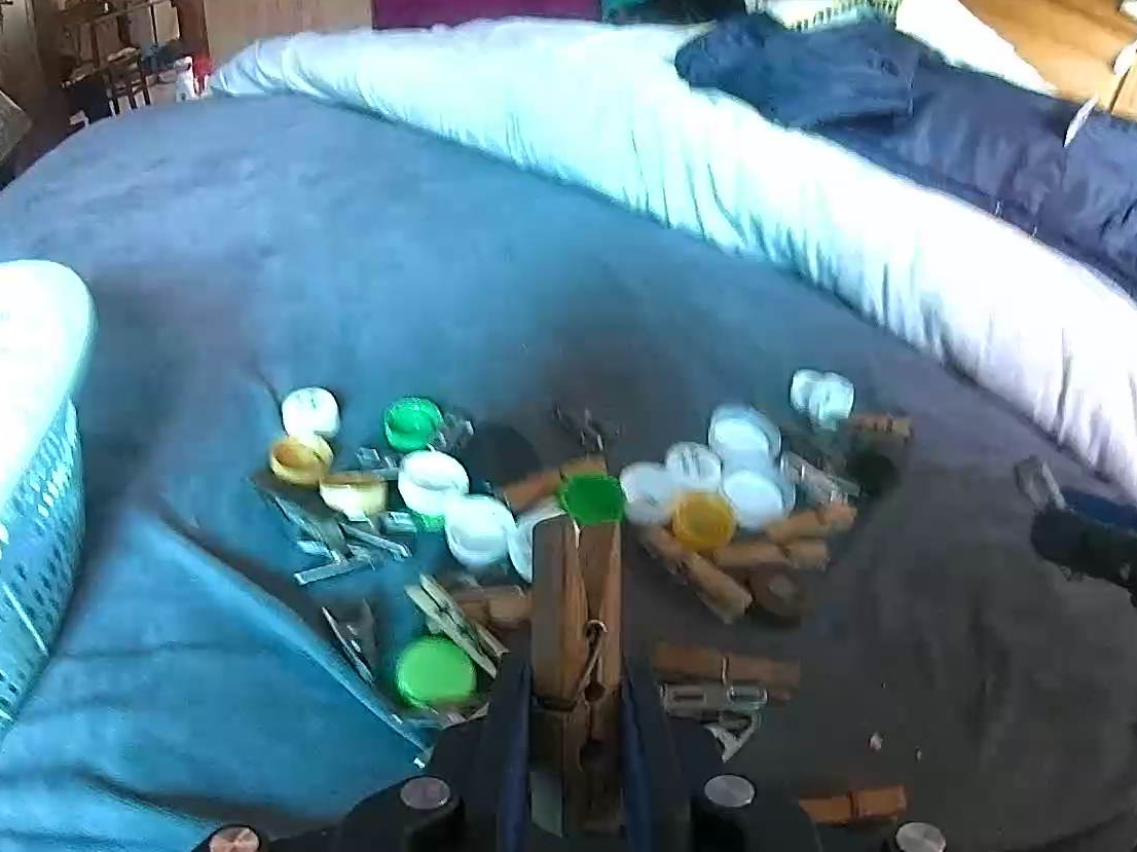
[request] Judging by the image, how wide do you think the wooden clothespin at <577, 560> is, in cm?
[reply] 1.6 cm
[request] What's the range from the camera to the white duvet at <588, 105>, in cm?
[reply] 51.5 cm
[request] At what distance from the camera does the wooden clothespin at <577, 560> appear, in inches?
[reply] 4.5 in
